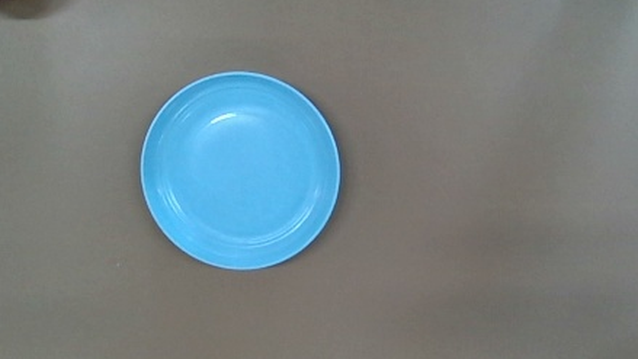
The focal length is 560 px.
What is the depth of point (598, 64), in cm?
56.6
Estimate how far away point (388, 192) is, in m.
0.587
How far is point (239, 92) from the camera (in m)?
0.562
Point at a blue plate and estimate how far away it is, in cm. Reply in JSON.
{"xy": [241, 159], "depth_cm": 57.7}
